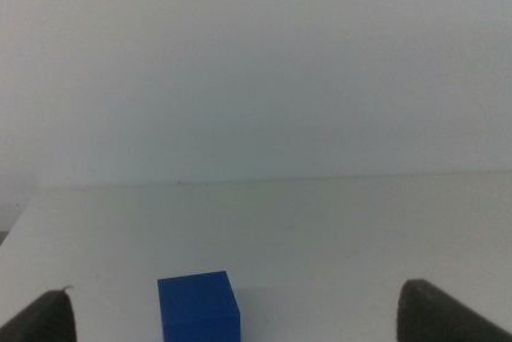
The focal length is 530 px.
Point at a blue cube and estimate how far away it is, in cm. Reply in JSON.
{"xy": [198, 327], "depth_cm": 32.8}
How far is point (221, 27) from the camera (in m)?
0.555
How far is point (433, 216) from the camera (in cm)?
54.8
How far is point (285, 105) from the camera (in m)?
0.596
